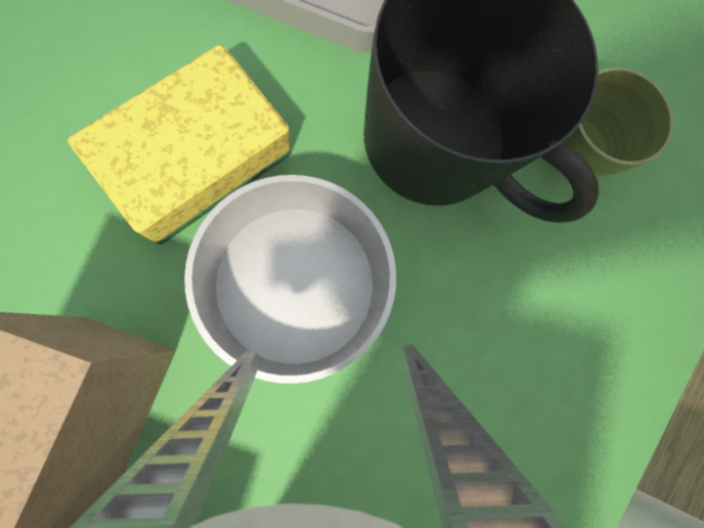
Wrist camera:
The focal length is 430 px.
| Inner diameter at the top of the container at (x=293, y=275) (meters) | 0.08 |
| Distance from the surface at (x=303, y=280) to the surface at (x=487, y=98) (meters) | 0.15 |
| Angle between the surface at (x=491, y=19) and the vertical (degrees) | 4 |
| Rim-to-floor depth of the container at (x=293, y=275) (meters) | 0.04 |
